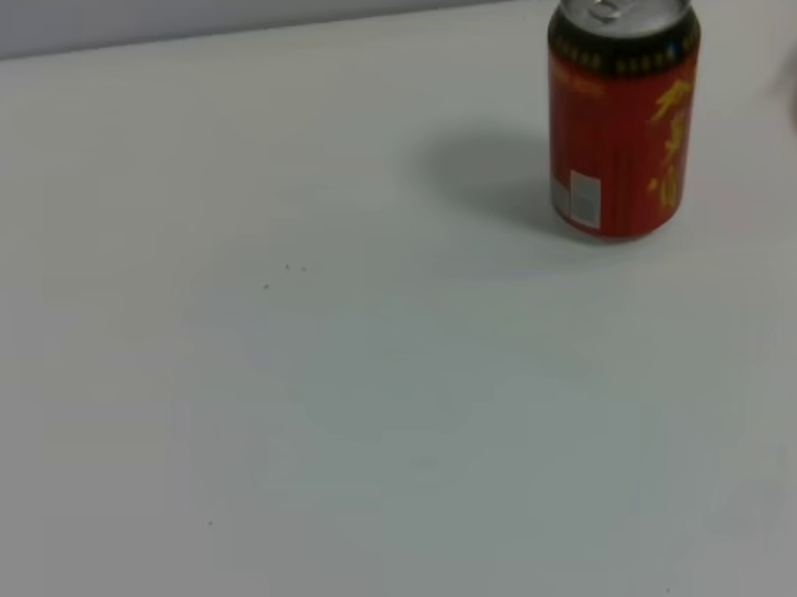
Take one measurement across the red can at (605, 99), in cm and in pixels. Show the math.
Real size ≈ 6.1 cm
Edge pixels: (548, 99), (693, 99)
Size in the image = 693 − 548 = 145 px
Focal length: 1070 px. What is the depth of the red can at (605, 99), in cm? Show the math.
Depth = focal length × real size ÷ size in the image = 1070 × 6.1 ÷ 145 = 45.0 cm
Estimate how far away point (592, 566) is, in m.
0.398
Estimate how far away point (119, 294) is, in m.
0.494
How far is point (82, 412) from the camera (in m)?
0.452
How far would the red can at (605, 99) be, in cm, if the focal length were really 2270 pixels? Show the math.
Depth = focal length × real size ÷ size in the image = 2270 × 6.1 ÷ 145 = 95.5 cm
